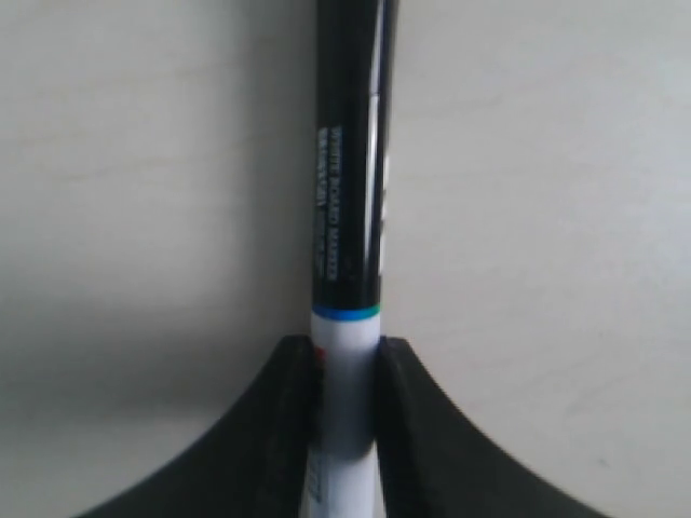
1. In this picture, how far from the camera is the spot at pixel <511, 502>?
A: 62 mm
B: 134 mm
A
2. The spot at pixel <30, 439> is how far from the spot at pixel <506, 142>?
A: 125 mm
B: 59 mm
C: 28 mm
A
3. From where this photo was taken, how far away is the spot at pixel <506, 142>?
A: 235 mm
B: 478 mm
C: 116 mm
C
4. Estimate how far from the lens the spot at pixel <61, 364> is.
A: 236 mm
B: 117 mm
B
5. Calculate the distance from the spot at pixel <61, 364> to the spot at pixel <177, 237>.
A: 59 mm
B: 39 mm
B
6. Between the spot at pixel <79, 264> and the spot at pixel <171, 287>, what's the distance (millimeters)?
19 mm
